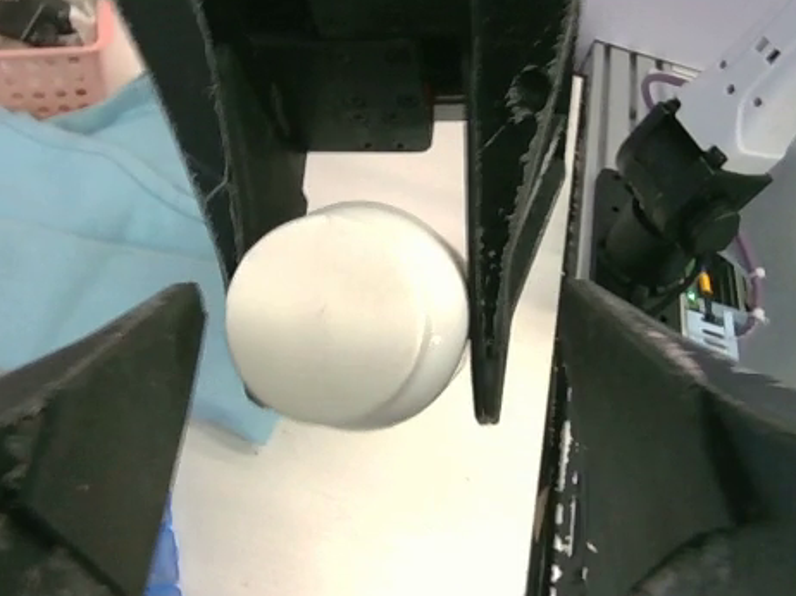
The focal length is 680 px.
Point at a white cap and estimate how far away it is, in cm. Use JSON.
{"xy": [347, 302], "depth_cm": 12.3}
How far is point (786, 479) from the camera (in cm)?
6.5
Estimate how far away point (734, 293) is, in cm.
54.1
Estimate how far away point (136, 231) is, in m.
0.468
